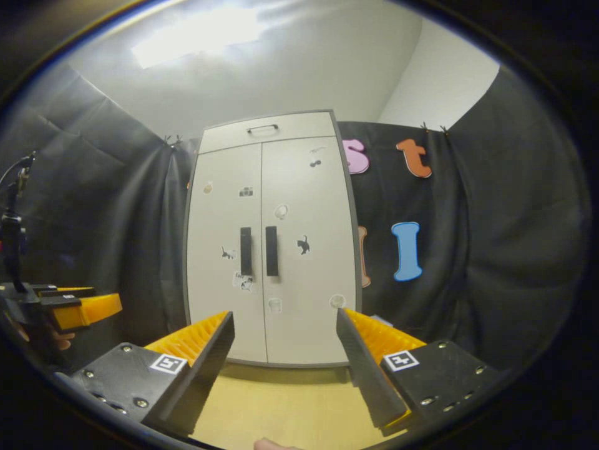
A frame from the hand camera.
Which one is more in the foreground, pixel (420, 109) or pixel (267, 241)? pixel (267, 241)
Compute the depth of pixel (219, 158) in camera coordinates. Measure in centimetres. 62.0
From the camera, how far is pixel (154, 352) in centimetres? 5.8
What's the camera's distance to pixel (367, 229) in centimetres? 88.1
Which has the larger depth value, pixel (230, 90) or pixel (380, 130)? pixel (230, 90)
